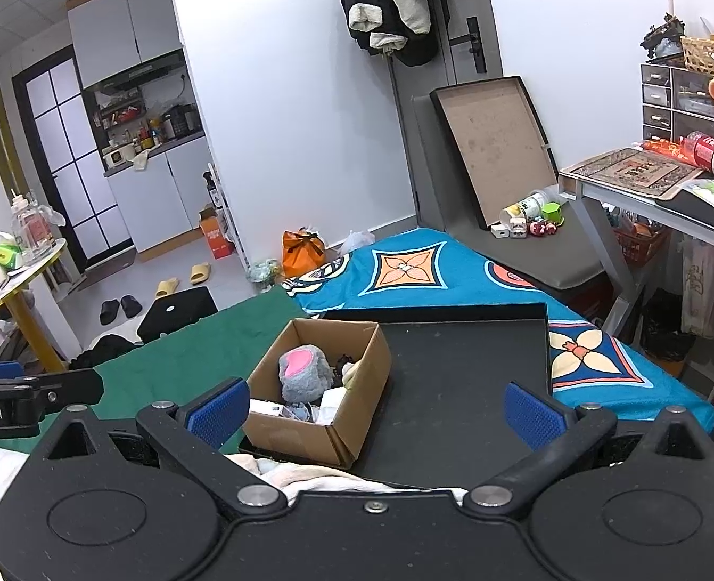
direct distance point (569, 88)–point (60, 203) (cm):
359
3D dist point (510, 324) to point (533, 44) (cm):
88
distance point (290, 431) to point (519, 249) (cm):
70
